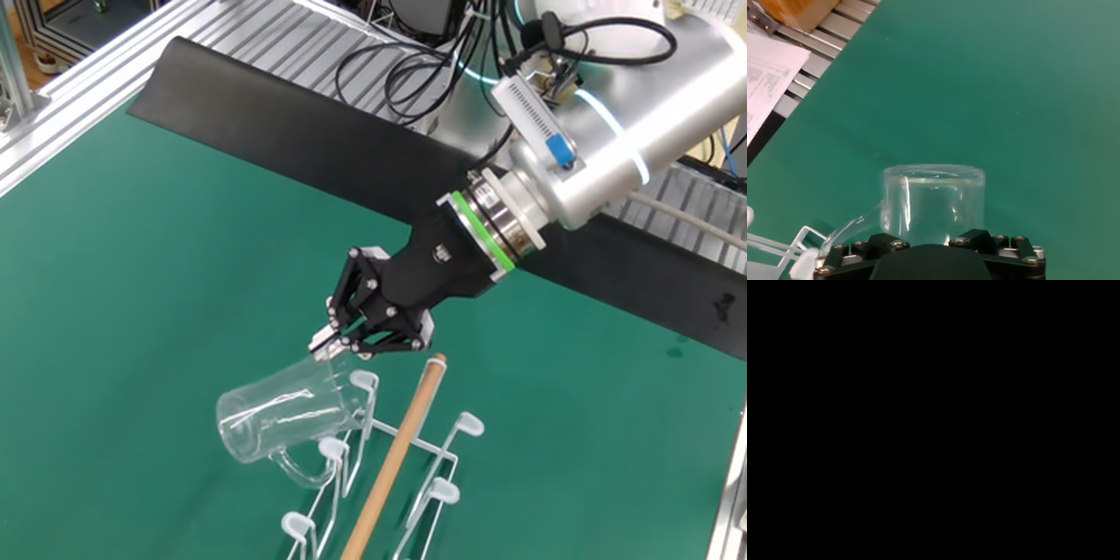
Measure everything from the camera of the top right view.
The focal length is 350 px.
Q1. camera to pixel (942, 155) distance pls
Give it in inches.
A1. About 17.7 inches

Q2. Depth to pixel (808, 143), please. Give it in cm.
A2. About 49.4 centimetres

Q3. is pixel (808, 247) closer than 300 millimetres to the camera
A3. No

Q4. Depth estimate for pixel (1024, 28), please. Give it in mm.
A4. About 500 millimetres

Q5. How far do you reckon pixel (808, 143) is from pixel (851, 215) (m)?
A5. About 0.126 metres

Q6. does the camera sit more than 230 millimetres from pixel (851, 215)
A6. Yes

